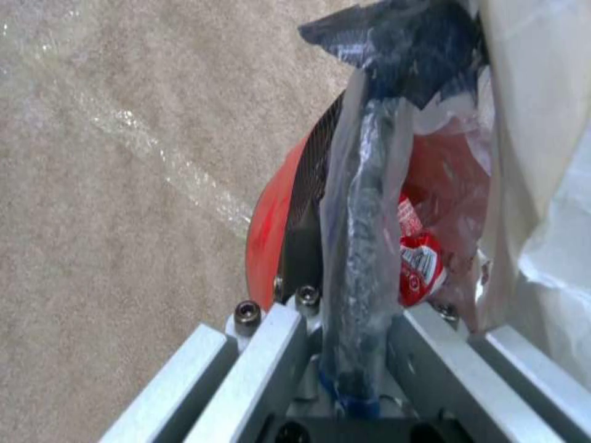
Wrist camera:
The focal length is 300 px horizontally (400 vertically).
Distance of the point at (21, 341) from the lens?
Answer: Approximately 12.8 inches.
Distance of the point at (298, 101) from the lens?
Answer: Approximately 21.9 inches.
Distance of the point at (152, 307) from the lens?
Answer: Approximately 14.8 inches.
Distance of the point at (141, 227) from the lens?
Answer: Approximately 15.8 inches.
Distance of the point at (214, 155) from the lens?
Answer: Approximately 18.4 inches.
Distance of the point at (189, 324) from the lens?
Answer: Approximately 15.2 inches.
